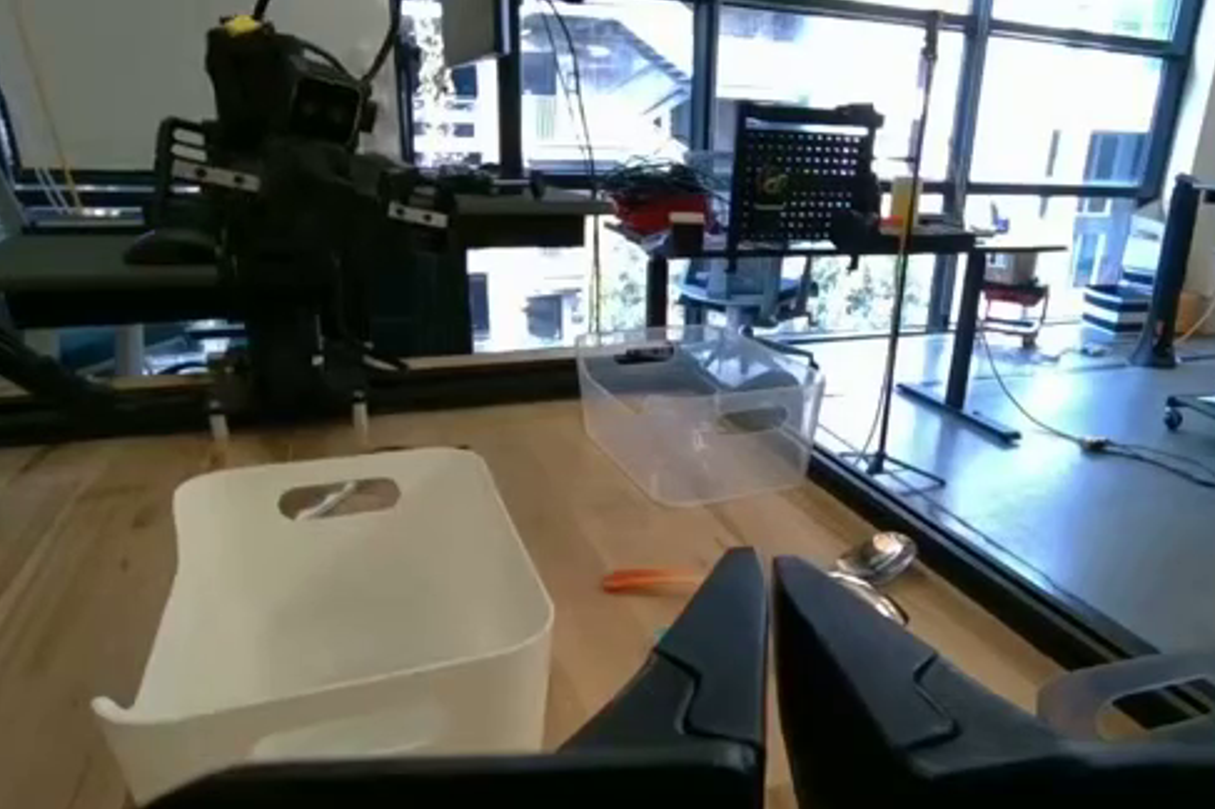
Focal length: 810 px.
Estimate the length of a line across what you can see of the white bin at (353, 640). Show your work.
Actual size ≈ 14.5 cm
Edges: (155, 640), (543, 588)
Apparent size = sqrt((543 - 155)^2 + (640 - 588)^2) = 391 px
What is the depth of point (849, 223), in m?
2.599
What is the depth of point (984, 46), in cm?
421.4
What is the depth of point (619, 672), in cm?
38.8
